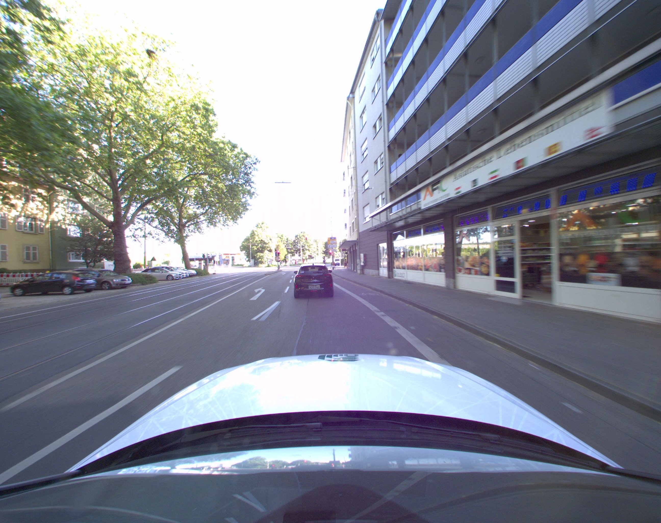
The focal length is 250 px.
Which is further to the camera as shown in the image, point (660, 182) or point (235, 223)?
point (235, 223)

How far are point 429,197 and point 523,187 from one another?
3.04 meters

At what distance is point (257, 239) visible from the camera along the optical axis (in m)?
77.9

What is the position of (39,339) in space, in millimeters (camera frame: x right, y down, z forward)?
(-6469, 1703, 5413)

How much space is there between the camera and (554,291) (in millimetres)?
6303

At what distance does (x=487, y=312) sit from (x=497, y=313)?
0.21 metres

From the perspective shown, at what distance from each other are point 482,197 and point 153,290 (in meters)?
17.9

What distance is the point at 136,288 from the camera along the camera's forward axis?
57.9 feet

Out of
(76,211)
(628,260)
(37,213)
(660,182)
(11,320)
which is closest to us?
(660,182)

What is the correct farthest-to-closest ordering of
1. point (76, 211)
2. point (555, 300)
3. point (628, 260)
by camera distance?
1. point (76, 211)
2. point (555, 300)
3. point (628, 260)

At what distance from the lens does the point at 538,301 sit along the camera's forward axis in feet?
22.1

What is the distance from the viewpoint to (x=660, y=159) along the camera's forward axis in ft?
14.3

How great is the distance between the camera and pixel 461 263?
9.80m

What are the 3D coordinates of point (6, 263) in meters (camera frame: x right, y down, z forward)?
(-30.59, 0.35, 23.05)

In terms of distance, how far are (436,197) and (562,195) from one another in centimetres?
339

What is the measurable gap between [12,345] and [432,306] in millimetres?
9666

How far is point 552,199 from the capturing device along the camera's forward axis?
6.30 metres

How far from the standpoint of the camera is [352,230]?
1191 inches

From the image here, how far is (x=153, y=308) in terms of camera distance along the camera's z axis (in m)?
8.89

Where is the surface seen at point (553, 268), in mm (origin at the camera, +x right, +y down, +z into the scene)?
(5602, 202, 6337)

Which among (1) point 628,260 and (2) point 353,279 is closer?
(1) point 628,260

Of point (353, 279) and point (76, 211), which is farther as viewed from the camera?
point (76, 211)

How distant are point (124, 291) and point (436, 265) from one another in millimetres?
19084
